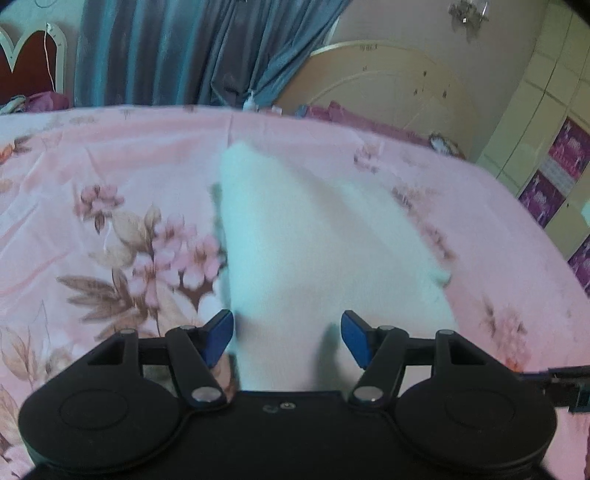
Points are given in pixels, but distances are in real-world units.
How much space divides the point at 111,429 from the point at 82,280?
157 millimetres

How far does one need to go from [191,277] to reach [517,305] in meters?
0.43

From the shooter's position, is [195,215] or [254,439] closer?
[254,439]

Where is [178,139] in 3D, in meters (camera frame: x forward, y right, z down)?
(0.312, -0.140, -0.143)

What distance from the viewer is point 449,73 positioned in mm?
1411

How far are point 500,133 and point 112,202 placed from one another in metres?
2.97

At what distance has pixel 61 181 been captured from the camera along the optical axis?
0.663ft

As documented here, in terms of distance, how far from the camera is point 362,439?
4.6 cm

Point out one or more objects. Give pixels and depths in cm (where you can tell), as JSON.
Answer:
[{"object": "pink floral bedsheet", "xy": [92, 185], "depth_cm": 21.6}, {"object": "round cream board", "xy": [387, 81], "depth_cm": 142.0}, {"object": "folded white garment", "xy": [306, 240]}]

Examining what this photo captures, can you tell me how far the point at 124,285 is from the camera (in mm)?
168

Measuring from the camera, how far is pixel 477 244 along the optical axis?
0.37m

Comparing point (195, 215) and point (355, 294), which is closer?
point (355, 294)

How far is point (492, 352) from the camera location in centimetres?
22.4

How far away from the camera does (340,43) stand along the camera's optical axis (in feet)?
3.93

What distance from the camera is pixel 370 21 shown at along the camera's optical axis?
3.646 feet

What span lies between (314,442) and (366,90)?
1802 millimetres

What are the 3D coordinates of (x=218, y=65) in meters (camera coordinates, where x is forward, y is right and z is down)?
(1.116, -0.346, -0.927)

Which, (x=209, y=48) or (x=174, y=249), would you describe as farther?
(x=209, y=48)
